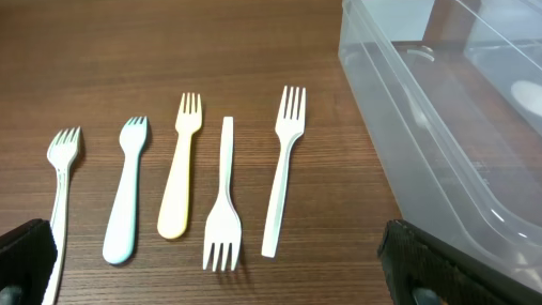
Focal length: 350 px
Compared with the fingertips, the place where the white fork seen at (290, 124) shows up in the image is higher.
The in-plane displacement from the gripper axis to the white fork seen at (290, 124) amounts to 6.8 cm right and 8.5 cm down.
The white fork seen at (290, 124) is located 25.1 cm from the end effector's fingertips.
